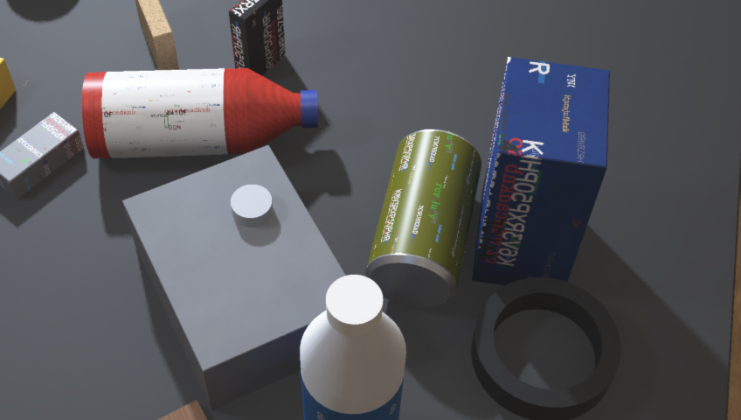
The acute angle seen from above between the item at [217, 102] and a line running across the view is 4°.
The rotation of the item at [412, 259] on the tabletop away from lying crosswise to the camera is 78°.
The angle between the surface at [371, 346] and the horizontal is 65°.
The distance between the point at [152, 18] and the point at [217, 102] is 0.123m.
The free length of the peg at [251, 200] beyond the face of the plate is 0.012m.
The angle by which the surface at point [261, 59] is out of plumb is 0°.
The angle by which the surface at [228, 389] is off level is 90°.
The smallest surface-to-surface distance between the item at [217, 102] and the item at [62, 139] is 0.012m.
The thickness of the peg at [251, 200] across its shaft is 0.029m.
